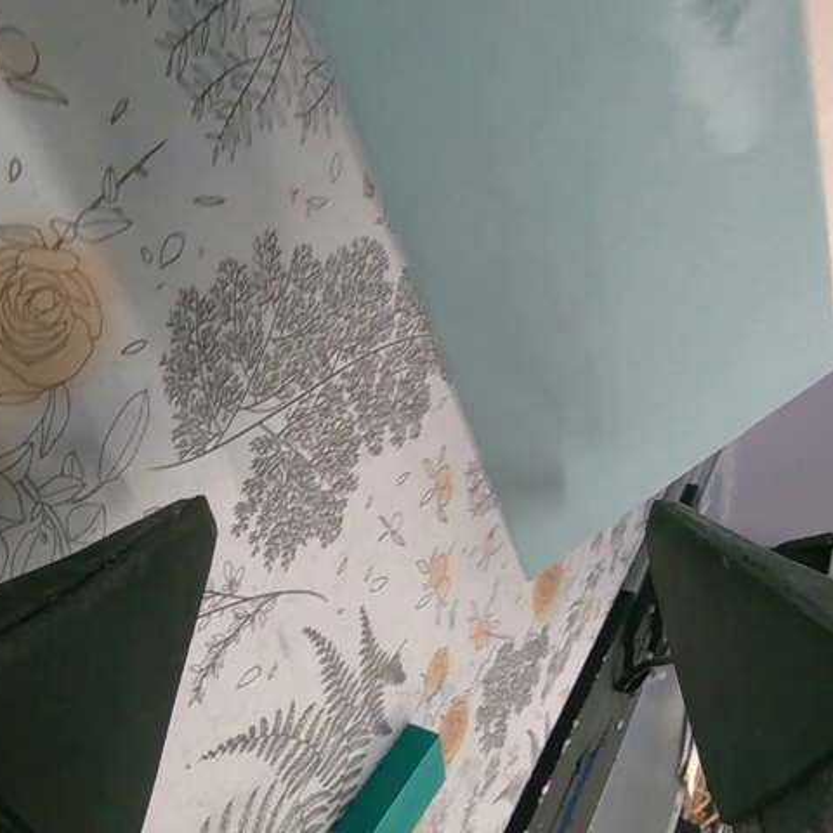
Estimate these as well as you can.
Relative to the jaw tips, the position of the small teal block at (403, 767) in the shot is lower.
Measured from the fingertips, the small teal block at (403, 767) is 155mm away.
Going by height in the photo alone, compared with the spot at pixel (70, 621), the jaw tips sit higher.
